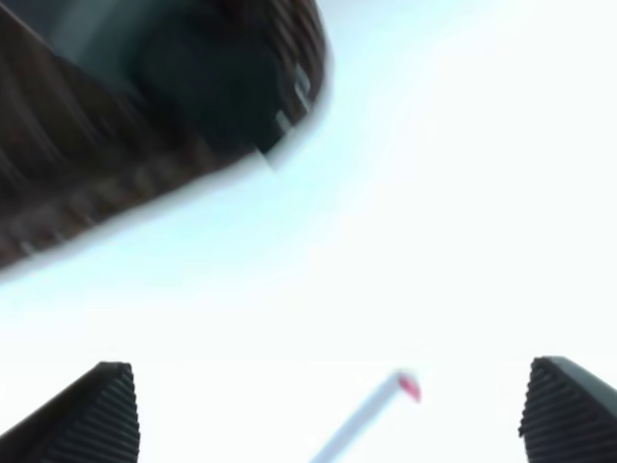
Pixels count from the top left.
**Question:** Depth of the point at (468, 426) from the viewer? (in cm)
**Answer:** About 31.8 cm.

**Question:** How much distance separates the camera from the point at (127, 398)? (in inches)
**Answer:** Maybe 4.6 in.

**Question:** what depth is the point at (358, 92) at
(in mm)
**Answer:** It's roughly 281 mm from the lens.

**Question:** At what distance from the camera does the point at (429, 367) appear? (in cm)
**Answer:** Close to 31.0 cm.

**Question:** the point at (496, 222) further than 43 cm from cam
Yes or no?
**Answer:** no

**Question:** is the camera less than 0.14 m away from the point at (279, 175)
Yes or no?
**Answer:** no

